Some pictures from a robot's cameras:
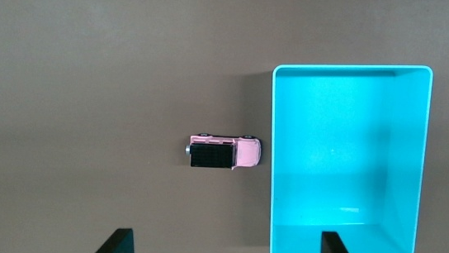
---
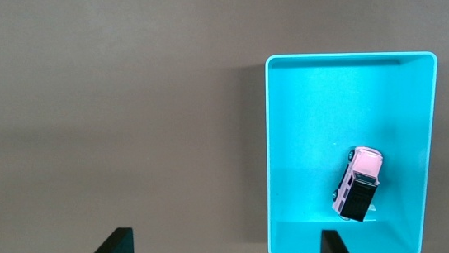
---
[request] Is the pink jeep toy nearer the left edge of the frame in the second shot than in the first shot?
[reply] No.
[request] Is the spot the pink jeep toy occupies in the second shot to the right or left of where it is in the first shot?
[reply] Right.
